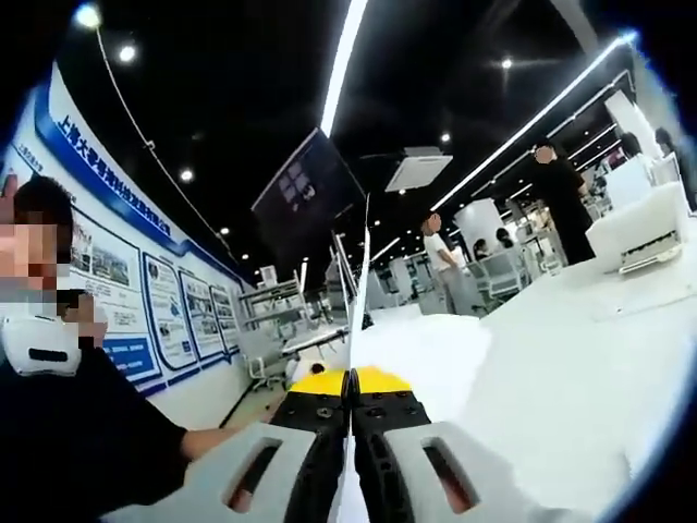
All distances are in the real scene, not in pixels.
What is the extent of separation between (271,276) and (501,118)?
5.41 m

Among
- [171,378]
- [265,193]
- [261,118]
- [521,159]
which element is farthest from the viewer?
[521,159]

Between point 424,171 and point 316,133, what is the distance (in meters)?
2.99

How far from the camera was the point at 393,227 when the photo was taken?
214.25 inches

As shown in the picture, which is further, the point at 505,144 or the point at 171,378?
the point at 505,144

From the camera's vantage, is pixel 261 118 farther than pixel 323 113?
Yes

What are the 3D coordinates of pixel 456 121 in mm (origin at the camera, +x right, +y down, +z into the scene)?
(1563, -2084, 2588)

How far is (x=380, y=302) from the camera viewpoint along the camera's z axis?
388.5 cm

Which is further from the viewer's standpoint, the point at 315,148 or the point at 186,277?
the point at 186,277

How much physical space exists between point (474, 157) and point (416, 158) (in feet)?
5.46

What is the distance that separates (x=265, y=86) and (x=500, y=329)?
2.45 meters

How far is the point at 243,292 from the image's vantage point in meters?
5.48

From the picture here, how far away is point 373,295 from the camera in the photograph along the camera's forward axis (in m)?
3.98

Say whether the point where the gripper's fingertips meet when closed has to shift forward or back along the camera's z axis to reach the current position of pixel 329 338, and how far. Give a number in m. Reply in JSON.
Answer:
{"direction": "forward", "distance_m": 0.583}

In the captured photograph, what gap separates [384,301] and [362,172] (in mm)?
2150

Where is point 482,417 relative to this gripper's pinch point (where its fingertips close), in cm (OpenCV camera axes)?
(16.4, 14.5, 8.5)

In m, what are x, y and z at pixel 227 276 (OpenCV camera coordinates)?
(-2.597, 0.239, 4.396)

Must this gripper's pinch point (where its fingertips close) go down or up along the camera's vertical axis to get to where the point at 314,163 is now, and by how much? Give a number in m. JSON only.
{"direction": "up", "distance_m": 0.434}

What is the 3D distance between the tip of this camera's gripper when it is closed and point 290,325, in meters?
5.09

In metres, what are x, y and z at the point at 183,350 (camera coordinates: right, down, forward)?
(-1.660, 0.855, 1.743)

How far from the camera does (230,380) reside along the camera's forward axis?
263.9cm

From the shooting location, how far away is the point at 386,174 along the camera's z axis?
3487mm

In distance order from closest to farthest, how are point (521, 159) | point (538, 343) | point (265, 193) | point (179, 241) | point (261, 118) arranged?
1. point (538, 343)
2. point (265, 193)
3. point (261, 118)
4. point (179, 241)
5. point (521, 159)

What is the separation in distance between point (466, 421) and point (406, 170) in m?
3.38

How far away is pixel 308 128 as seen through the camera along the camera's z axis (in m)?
2.28

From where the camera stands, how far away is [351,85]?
1.83 metres

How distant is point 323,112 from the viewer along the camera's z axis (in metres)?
1.70
